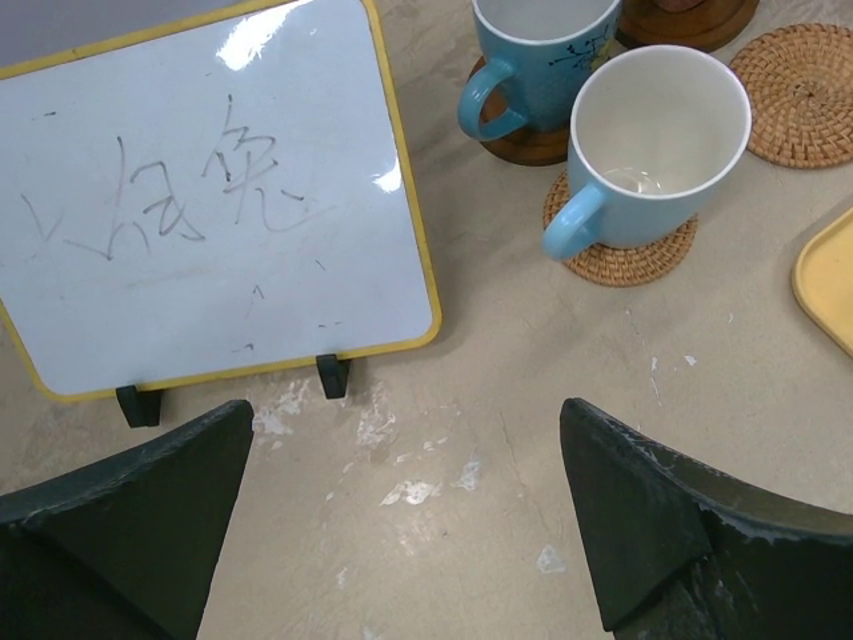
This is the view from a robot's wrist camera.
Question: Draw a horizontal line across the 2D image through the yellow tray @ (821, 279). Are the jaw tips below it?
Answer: Yes

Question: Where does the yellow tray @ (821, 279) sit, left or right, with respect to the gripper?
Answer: Right

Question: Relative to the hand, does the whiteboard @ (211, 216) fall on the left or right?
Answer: Left

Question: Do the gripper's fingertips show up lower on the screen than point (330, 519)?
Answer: No

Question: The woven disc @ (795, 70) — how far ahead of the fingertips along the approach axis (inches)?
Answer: 10.9 inches

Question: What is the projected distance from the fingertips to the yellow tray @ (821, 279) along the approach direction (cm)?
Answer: 15.1 centimeters

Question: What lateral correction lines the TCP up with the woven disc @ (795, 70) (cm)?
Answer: 25.5 centimeters to the right

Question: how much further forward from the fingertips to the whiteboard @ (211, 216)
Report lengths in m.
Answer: 0.183 meters

